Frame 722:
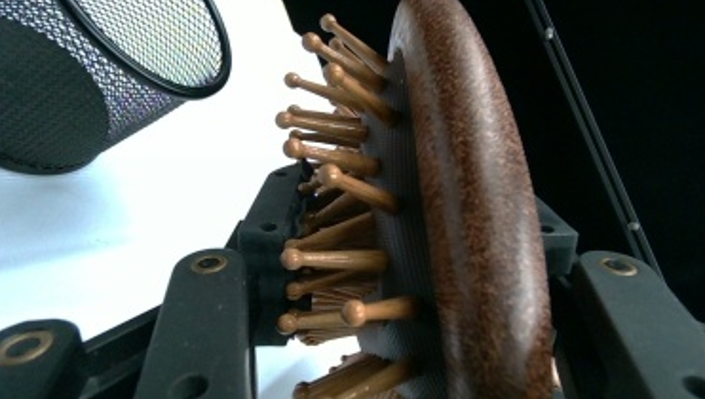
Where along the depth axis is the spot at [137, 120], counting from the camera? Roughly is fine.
About 18 cm.

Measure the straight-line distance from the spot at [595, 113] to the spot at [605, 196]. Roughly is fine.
About 22 cm.

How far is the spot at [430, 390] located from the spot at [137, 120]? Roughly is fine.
About 17 cm.

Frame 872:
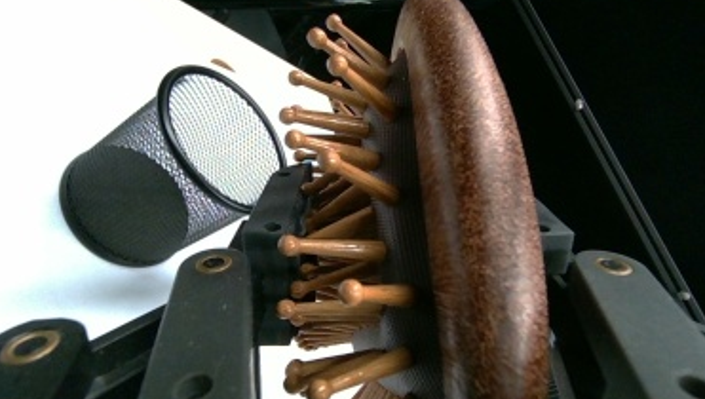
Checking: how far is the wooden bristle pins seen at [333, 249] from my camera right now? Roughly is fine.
About 8 cm.

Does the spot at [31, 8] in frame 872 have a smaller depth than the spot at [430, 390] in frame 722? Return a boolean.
False

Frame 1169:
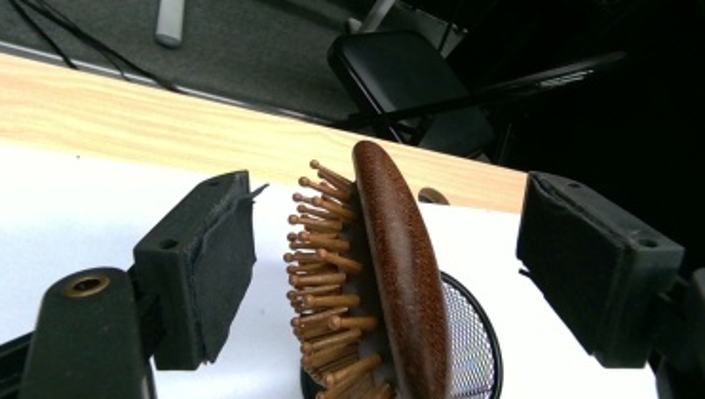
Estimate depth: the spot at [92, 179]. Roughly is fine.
About 28 cm.

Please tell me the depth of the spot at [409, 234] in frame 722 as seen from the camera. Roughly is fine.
About 8 cm.

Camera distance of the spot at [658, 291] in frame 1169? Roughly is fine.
About 7 cm.

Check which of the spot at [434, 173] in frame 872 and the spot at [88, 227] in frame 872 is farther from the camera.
The spot at [88, 227] in frame 872.

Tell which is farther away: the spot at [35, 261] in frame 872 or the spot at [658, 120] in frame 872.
The spot at [658, 120] in frame 872.

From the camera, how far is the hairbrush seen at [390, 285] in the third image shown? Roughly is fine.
About 9 cm.

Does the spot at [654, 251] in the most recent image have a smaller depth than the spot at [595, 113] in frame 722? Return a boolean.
True

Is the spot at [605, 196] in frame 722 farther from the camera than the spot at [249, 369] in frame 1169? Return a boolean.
True

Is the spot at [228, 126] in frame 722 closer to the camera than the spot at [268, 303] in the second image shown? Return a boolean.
False

